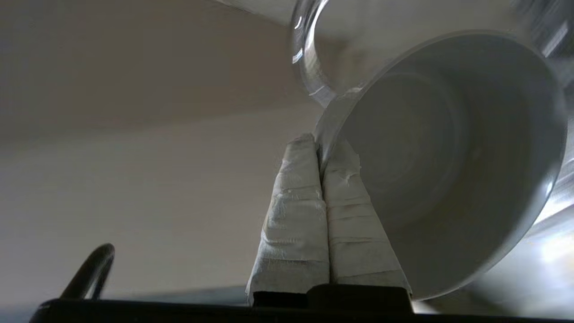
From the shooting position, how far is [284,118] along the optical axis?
649 mm

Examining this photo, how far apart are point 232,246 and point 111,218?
248 millimetres

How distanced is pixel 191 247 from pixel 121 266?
133mm

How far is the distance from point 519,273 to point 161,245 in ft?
2.263

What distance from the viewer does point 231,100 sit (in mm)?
590

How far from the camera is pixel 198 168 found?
585 millimetres

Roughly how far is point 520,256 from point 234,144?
59.1cm

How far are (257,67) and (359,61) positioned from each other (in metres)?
0.226

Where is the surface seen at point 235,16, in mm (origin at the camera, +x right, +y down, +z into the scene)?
(-103, -289, 564)

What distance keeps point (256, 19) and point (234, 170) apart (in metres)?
0.315

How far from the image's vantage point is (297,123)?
2.185 feet

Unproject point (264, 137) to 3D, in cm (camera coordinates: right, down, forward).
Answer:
(-5.1, -5.6, 63.7)

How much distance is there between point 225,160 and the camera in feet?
1.989

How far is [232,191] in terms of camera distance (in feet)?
2.049

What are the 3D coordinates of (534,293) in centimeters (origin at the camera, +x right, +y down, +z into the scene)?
(44.1, 23.3, 50.7)

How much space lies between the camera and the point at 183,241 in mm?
598

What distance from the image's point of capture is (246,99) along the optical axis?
604 mm

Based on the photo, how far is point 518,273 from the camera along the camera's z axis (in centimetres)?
53.1
